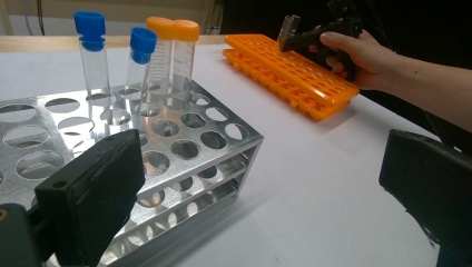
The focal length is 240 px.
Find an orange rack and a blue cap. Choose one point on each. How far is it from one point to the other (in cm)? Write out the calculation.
Orange rack: pixel (316, 91), depth ~ 36.7 cm
Blue cap: pixel (143, 41), depth ~ 15.2 cm
Gap across the image ~ 18.2 cm
Depth gap = 36.7 - 15.2 = 21.5 cm
Total distance = sqrt(gap across the image**2 + depth gap**2) = sqrt(18.2**2 + 21.5**2) = 28.2 cm
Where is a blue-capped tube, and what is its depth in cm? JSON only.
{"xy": [89, 19], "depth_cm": 13.7}
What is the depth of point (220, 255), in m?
0.183
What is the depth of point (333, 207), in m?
0.255
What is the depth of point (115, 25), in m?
1.454
